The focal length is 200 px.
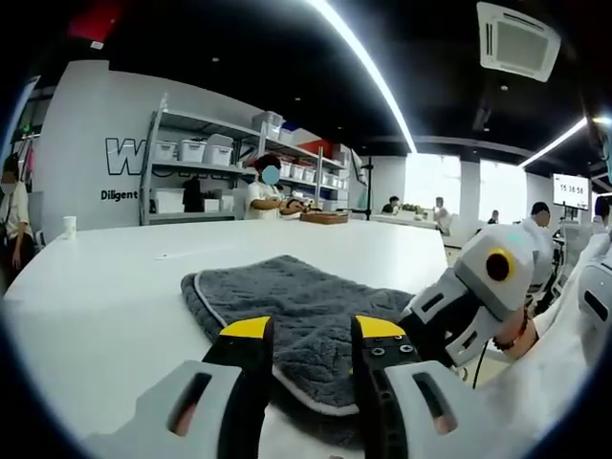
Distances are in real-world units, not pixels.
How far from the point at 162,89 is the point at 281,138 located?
6.834 feet

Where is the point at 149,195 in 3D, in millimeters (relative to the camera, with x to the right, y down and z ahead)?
(-1899, -394, 1837)

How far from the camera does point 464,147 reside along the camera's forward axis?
3930 millimetres

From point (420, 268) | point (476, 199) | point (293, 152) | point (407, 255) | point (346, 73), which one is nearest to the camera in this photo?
point (420, 268)

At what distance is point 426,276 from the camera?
0.406 metres

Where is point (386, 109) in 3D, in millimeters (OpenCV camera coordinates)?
(1470, -2252, 3143)

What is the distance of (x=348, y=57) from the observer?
185.4cm

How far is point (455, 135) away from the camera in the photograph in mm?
3550

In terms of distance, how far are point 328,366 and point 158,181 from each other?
2789 millimetres

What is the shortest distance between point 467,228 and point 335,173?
3918 millimetres

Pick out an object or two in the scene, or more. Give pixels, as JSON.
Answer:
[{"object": "white table", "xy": [105, 295]}]

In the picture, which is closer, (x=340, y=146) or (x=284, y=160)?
(x=284, y=160)

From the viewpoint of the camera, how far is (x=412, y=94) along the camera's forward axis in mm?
2502

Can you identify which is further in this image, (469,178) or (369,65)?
(469,178)

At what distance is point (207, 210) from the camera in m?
2.362

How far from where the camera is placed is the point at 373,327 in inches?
3.59

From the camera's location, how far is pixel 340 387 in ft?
0.386

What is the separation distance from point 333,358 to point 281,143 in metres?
3.196
